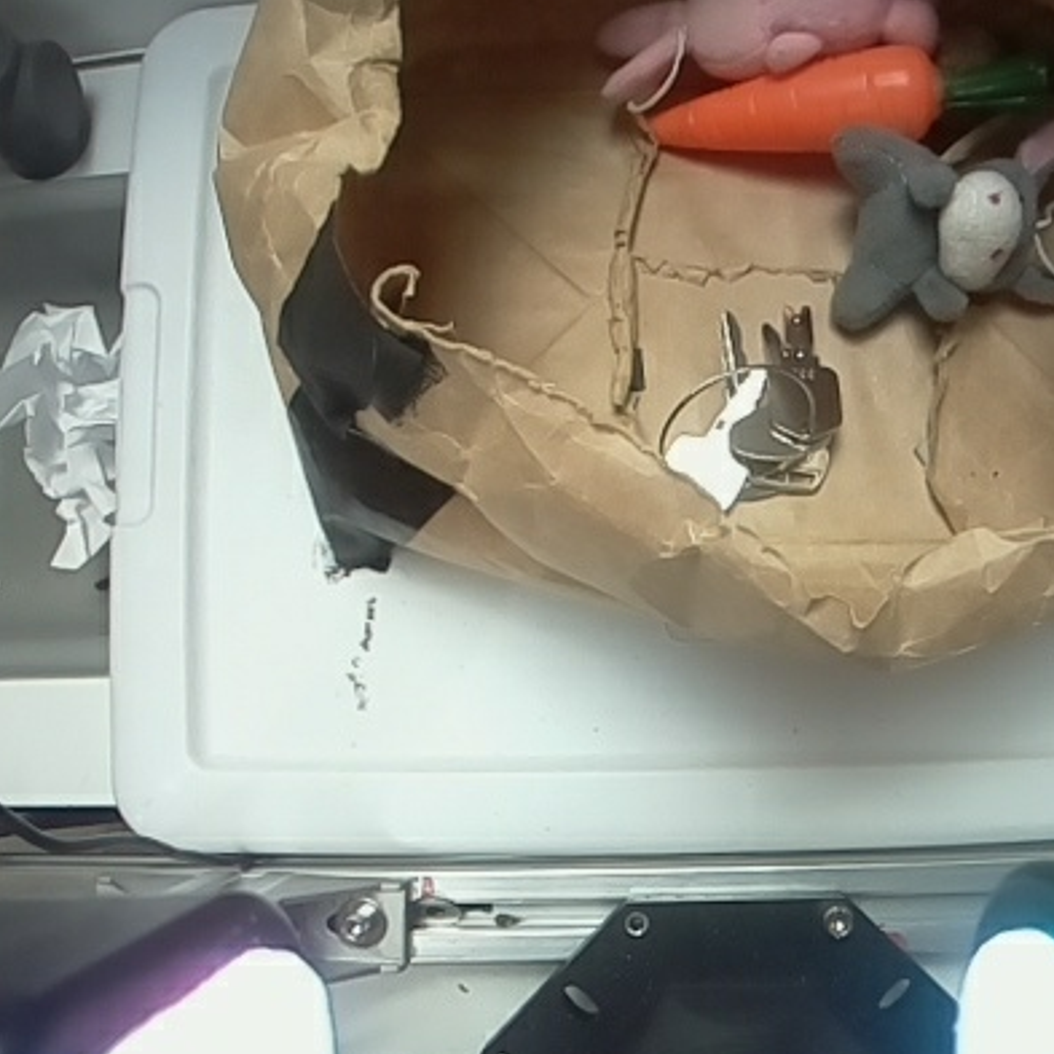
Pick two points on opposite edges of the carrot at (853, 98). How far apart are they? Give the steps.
Physical size ≈ 12.2 cm
Endpoints: (653, 128), (1048, 70)
Apparent size = √((1048 - 653)² + (128 - 70)²) = 399 px
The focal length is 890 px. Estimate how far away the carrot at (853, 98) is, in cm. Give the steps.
Depth = focal length · physical size / apparent size = 890 · 12.2 / 399 = 27.2 cm
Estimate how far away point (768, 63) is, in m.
0.264
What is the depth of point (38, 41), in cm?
28.6
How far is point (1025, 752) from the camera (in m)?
0.280
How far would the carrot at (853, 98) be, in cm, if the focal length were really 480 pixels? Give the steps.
Depth = focal length · physical size / apparent size = 480 · 12.2 / 399 = 14.7 cm
